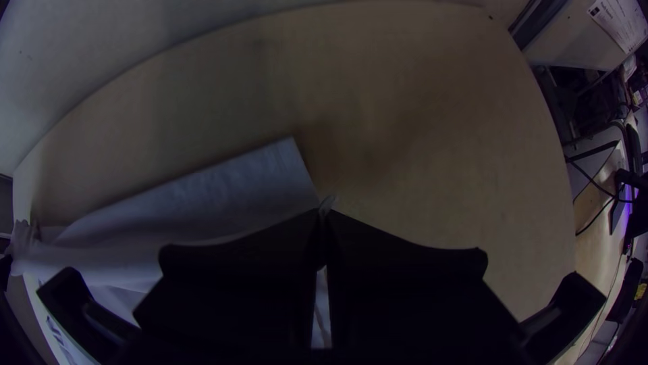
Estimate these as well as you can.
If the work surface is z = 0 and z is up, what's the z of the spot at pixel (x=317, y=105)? It's 0.0 cm up.
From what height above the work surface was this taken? It's 15.9 cm up.
